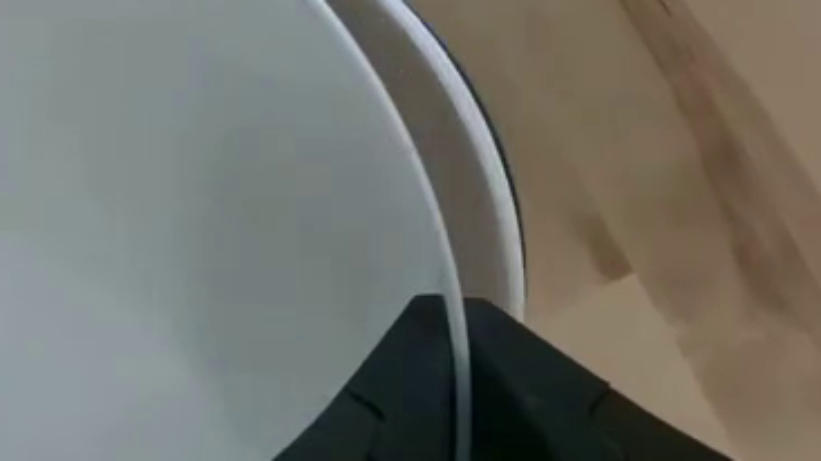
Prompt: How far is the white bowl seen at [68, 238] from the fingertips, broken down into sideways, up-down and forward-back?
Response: left by 70 mm, up by 4 mm, forward by 24 mm

